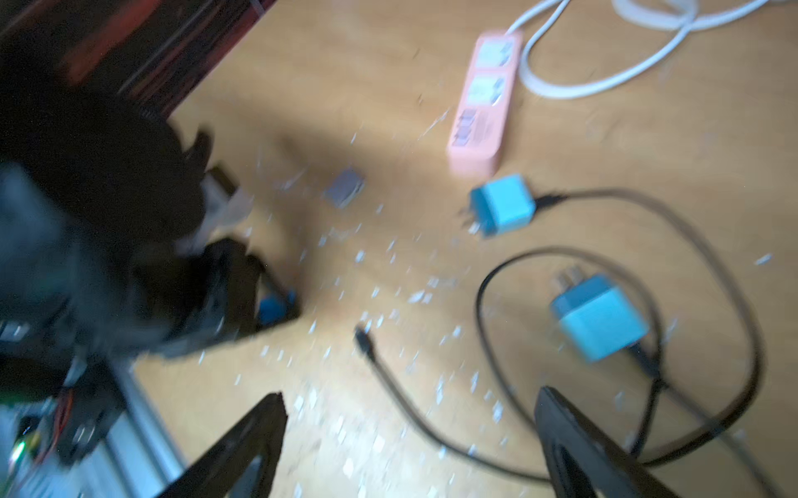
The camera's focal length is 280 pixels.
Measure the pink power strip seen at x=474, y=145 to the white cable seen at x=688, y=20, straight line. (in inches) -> 10.0
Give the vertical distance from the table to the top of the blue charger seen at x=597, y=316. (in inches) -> 1.1
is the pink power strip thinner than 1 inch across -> No
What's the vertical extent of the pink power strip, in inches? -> 1.3
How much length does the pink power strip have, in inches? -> 6.2
